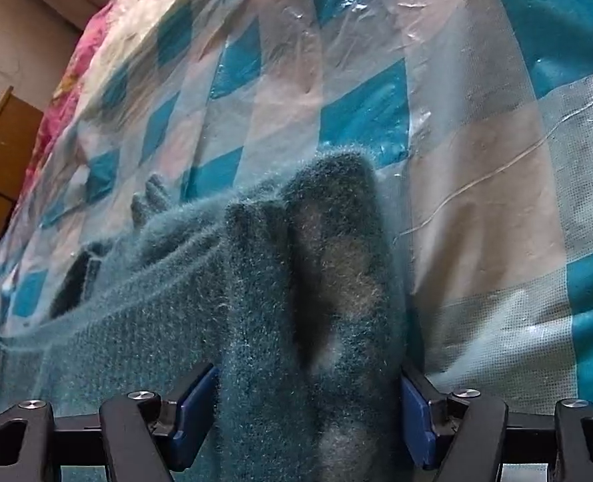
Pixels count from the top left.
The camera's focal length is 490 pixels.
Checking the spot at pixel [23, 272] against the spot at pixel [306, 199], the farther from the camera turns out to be the spot at pixel [23, 272].
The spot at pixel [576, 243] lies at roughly 0.11 meters from the camera.
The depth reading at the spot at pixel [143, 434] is 0.08 meters.
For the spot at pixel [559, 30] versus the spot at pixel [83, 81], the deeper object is the spot at pixel [83, 81].
